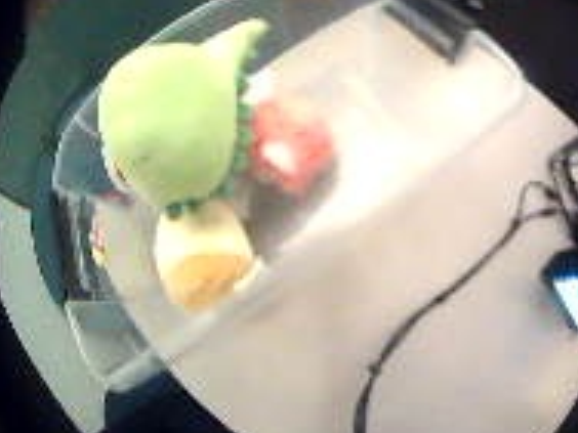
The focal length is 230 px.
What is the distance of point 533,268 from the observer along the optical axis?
207 millimetres

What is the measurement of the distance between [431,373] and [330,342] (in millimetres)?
136

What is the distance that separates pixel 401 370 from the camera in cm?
23.3

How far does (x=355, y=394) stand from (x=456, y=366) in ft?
0.436

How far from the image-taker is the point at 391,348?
0.237 meters

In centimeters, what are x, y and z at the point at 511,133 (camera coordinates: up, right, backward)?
(12.8, 35.3, -24.6)

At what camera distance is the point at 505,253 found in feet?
0.737

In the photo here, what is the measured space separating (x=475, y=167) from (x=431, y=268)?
0.162m

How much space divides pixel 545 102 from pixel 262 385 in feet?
2.209

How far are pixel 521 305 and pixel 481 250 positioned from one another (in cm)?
10.8

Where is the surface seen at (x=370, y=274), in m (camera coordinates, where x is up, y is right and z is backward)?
(-0.071, 0.094, -0.263)

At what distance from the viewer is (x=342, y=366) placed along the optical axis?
9.71 inches

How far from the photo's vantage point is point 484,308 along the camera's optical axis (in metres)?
0.220

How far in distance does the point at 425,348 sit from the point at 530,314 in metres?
0.168

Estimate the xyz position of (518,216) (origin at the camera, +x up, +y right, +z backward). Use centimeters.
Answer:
(-1.0, 31.6, -22.6)

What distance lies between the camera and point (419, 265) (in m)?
0.252

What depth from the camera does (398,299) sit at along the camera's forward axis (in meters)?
0.250

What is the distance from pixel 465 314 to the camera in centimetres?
22.6
